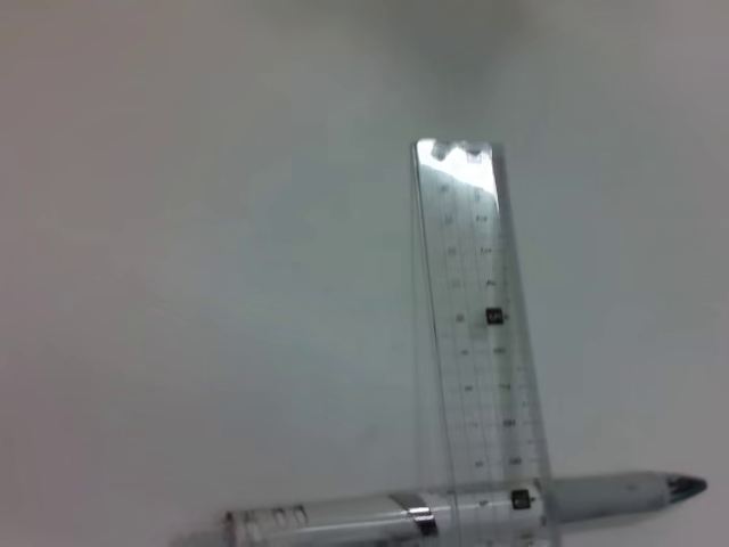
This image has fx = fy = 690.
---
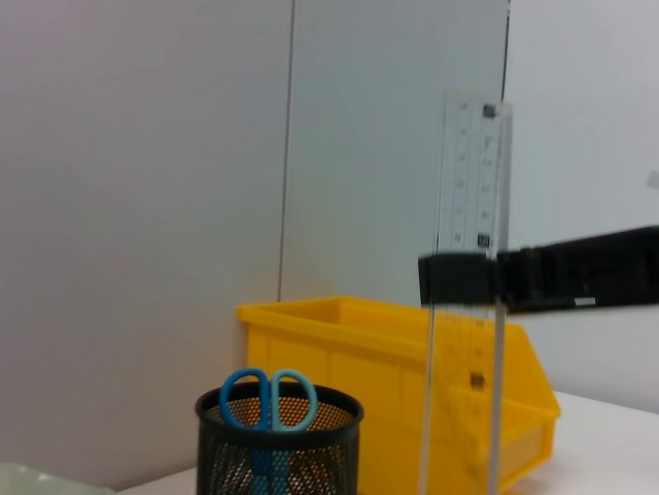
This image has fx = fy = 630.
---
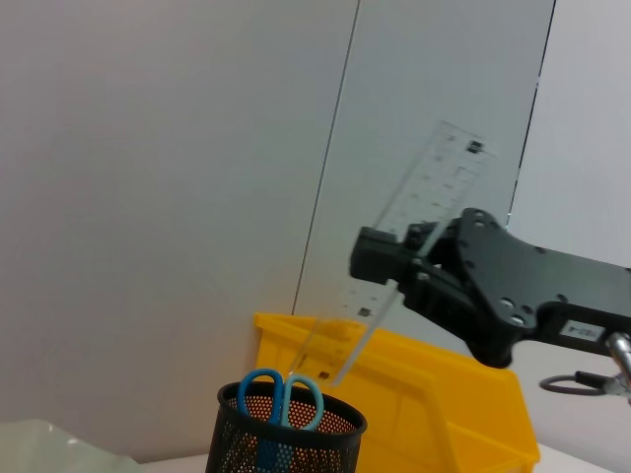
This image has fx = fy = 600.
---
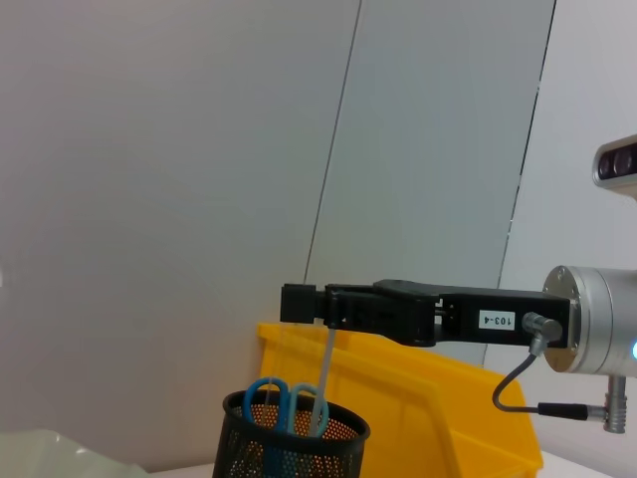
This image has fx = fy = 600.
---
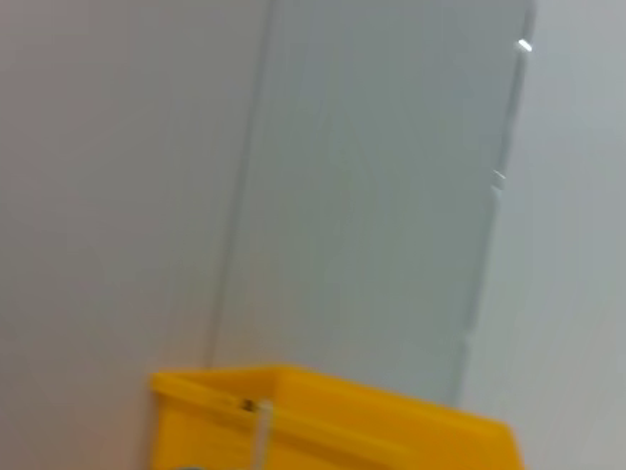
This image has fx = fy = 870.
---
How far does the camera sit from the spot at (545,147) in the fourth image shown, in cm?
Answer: ~86.6 centimeters
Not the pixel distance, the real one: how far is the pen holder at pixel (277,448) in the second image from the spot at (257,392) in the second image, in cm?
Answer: ~7.4 centimeters
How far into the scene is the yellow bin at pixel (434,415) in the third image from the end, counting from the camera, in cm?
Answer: ~40.2 centimeters
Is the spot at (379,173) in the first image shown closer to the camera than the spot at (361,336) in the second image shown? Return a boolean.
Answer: true
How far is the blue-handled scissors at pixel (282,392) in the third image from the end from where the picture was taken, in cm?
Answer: ~34.6 centimeters
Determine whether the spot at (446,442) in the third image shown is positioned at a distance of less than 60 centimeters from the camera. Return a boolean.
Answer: true
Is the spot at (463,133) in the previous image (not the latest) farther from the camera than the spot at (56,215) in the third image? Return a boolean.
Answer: true
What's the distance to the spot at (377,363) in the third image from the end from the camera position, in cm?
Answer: ~43.4 centimeters
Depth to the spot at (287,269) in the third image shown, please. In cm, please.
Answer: ~55.0 centimeters
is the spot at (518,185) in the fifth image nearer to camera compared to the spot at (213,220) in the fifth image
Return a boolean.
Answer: false
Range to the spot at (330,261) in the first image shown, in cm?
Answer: ~20.3 centimeters
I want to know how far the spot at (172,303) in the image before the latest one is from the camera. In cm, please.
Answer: ~46.7 centimeters
